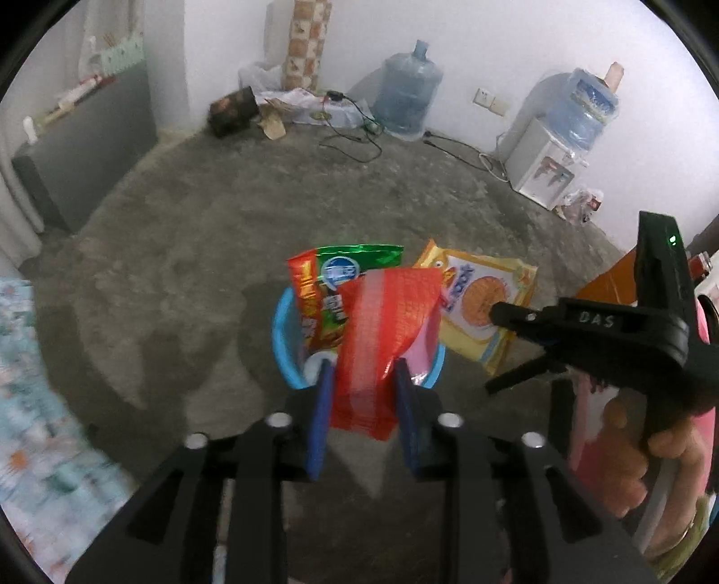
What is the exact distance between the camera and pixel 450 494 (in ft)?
0.167

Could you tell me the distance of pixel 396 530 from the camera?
1.372 ft

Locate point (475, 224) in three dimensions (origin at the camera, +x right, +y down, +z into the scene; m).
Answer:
(0.403, -0.269, 0.874)

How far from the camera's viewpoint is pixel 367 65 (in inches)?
37.33

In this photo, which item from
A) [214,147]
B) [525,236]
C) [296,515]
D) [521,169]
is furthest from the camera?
[521,169]

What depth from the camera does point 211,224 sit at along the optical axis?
2.170ft

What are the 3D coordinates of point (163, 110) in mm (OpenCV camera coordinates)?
(-819, -805, 723)

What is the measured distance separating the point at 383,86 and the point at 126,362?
134.6 centimetres

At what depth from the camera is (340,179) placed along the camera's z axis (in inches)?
32.74

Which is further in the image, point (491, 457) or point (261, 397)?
point (261, 397)

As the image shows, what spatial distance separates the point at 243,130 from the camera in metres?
0.902

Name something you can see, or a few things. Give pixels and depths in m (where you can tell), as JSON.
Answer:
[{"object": "red packet", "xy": [382, 332], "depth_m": 0.124}, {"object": "concrete floor", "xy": [188, 233], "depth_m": 0.635}, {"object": "blue basin", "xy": [282, 346]}]

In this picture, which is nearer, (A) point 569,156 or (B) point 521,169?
(A) point 569,156

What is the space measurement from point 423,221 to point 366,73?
0.874 m

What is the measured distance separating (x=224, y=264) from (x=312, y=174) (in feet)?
1.374

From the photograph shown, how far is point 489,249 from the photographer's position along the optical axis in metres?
0.832

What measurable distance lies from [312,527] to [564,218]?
1739 millimetres

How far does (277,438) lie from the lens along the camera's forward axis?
0.225 ft
